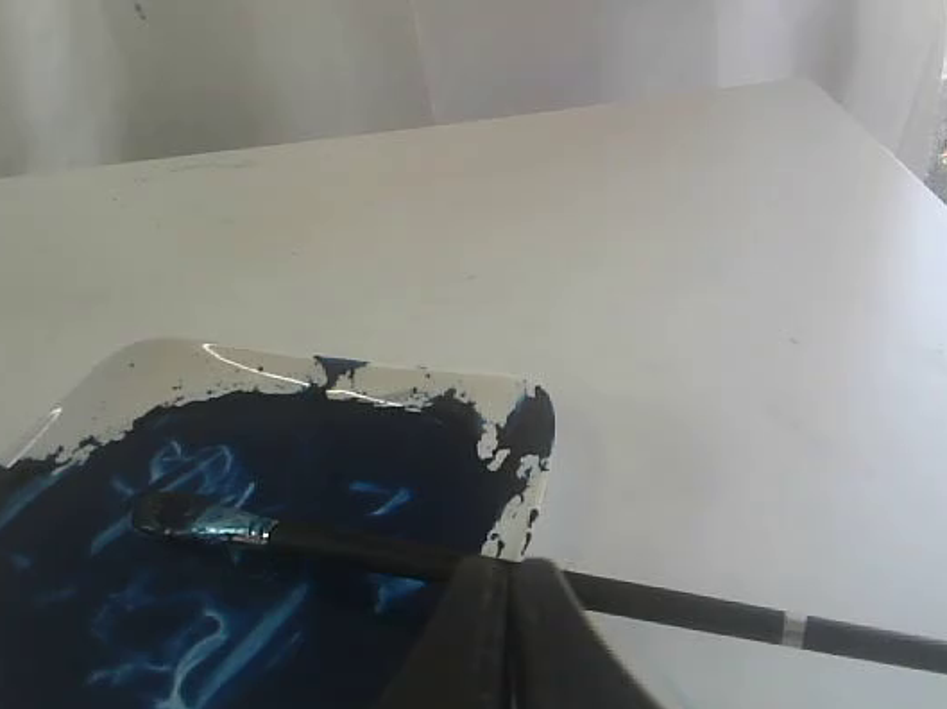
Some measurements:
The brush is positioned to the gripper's left.
